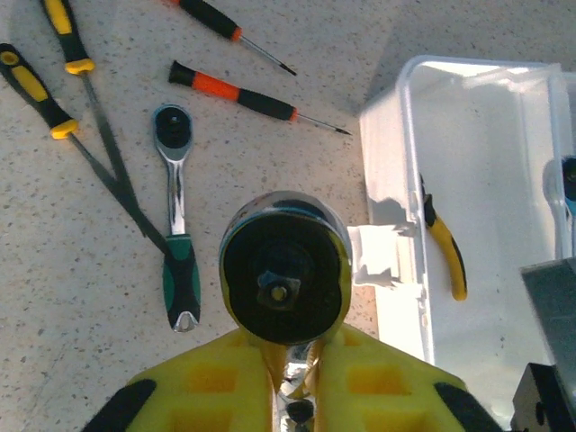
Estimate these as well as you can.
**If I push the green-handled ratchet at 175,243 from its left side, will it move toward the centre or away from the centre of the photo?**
Toward the centre

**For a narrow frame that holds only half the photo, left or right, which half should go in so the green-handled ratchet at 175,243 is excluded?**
Right

